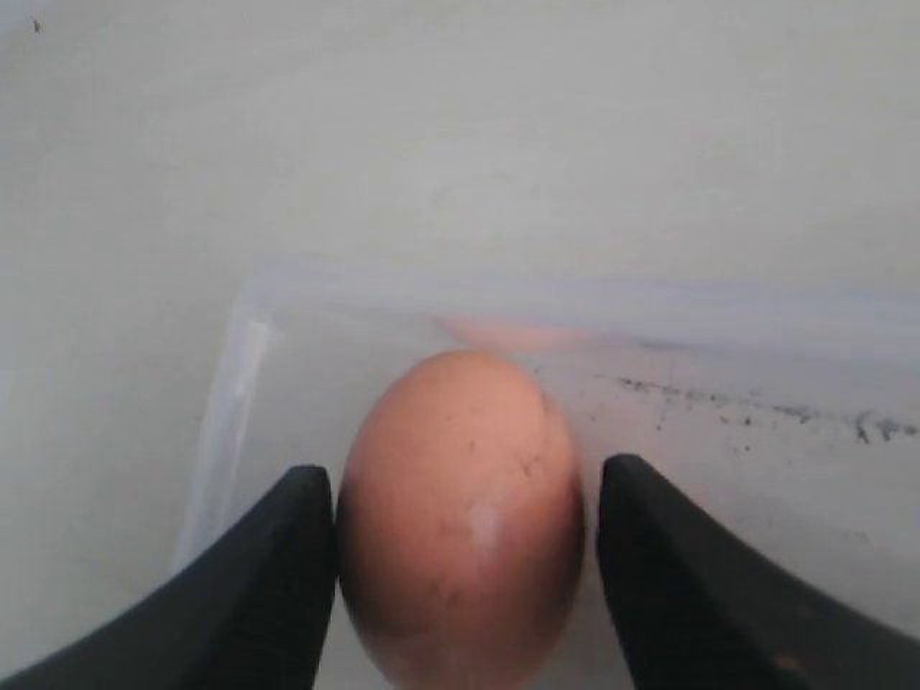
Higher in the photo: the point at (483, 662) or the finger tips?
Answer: The finger tips are higher in the photo.
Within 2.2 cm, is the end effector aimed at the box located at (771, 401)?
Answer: nope
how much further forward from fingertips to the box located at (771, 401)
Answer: The box located at (771, 401): 0.008 m.
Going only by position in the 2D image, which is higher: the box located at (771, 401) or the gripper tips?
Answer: In the 2D image, the box located at (771, 401) appears higher than the gripper tips.
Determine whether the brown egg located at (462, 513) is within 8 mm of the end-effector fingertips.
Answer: nope
